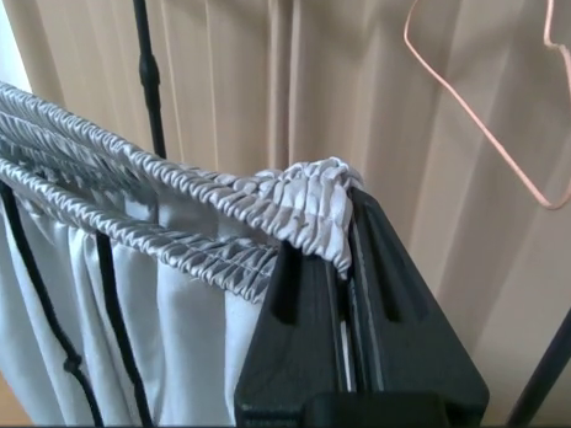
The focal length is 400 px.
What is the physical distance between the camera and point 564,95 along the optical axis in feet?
1.72

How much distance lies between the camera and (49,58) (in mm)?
1219

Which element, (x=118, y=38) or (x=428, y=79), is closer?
(x=428, y=79)

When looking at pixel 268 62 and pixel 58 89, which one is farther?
pixel 58 89

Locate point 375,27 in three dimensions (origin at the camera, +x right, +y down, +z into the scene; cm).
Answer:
(14.6, -30.1, 63.4)

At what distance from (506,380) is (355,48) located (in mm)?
728

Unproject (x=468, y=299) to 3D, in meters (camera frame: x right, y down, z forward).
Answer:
(0.359, 0.168, 0.761)

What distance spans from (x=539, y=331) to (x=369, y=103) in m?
0.52

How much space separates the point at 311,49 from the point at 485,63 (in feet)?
0.93

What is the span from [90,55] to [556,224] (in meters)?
1.17

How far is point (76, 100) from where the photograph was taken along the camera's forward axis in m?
1.25

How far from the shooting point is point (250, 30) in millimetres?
755

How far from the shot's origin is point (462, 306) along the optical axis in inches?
30.69

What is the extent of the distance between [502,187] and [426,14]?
0.29 meters

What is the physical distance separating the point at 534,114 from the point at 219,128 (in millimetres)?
642

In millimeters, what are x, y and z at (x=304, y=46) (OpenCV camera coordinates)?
(34, -293, 693)

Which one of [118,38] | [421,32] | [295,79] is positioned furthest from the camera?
[118,38]

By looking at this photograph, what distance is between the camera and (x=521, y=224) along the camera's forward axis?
0.63 metres

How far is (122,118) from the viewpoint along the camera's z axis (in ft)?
3.73

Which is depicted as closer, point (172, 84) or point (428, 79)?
point (428, 79)

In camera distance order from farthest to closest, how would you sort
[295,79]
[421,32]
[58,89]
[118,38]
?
1. [58,89]
2. [118,38]
3. [295,79]
4. [421,32]

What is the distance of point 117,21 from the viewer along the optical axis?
954mm

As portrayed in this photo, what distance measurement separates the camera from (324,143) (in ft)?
2.57
